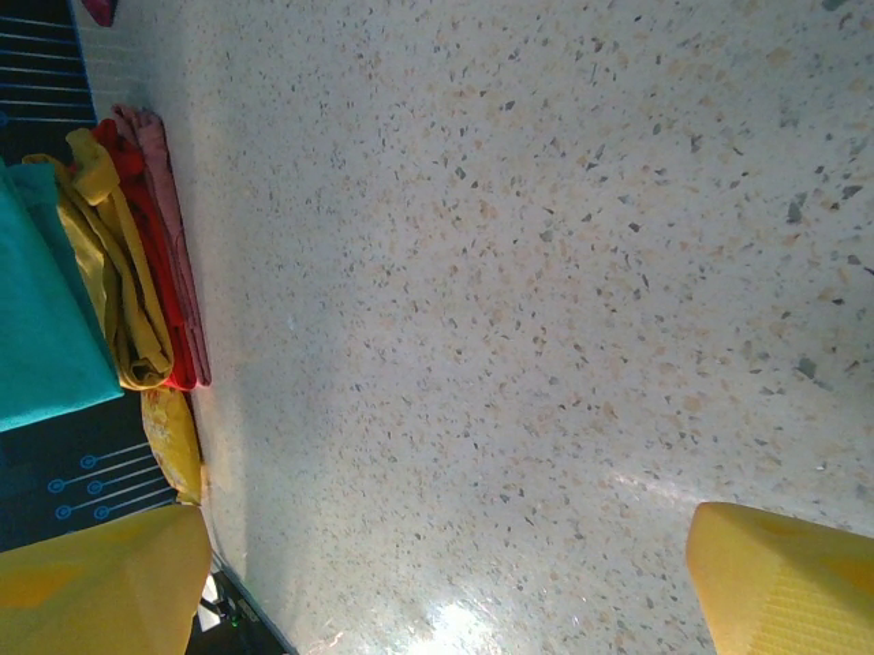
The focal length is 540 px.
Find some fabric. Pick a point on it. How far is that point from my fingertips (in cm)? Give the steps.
Where the fingertips would meet: at (447, 531), depth: about 9.3 cm
Fabric: at (99, 224), depth: about 40.6 cm
Ahead = object depth - fingertip depth = 40.6 - 9.3 = 31.3 cm
Right of the fingertips: about -26.2 cm
Down from the fingertips: about -11.8 cm
Total distance = sqrt(ahead^2 + right^2 + down^2) = sqrt(31.3^2 + (-26.2)^2 + (-11.8)^2) = 42.5 cm
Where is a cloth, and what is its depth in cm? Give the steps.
Position in the image: (126, 156)
Edge pixels: (111, 121), (189, 389)
Apparent span = sqrt((189 - 111)^2 + (389 - 121)^2) = 279 px
Actual span: about 22.3 cm
Depth = focal length * actual span / apparent span = 540 * 22.3 / 279 = 43.2 cm
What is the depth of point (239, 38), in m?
0.280
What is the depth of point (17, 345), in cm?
37.9
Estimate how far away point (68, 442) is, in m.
0.677
